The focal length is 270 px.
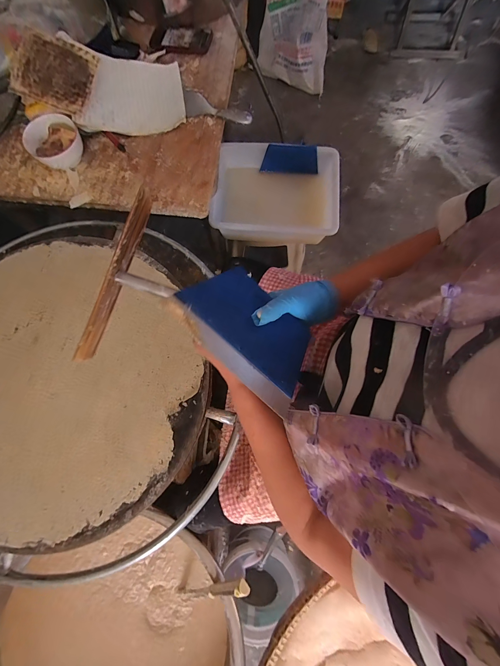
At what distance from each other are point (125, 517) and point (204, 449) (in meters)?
0.390

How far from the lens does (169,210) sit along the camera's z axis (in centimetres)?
62.1

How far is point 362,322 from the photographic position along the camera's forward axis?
0.310 meters

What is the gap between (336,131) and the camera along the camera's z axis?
53.53 inches

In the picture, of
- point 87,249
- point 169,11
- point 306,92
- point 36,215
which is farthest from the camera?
point 306,92

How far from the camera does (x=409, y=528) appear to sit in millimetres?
210

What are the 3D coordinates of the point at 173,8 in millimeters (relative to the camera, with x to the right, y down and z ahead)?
(-202, -862, 724)

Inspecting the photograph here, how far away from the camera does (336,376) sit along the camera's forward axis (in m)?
0.337

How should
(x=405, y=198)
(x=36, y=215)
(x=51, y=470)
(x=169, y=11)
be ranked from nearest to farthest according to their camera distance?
(x=51, y=470), (x=169, y=11), (x=36, y=215), (x=405, y=198)

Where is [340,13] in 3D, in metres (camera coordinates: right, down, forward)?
(0.455, -1.606, 1.372)

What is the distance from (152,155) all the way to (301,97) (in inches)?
46.90

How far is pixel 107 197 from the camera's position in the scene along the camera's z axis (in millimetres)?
628

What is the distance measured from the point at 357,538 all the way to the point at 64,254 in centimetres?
68.0

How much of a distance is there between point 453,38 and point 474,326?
186.1cm

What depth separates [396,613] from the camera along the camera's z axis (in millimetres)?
216

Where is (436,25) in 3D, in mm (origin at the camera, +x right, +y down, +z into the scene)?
(869, -1439, 1274)

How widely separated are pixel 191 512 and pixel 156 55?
1.104m

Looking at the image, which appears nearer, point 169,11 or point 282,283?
point 282,283

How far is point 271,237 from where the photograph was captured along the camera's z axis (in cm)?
81.3

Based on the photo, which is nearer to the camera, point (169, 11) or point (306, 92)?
point (169, 11)

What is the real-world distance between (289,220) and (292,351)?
2.515 feet

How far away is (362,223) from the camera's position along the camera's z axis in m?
1.173

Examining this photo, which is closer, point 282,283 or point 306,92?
point 282,283
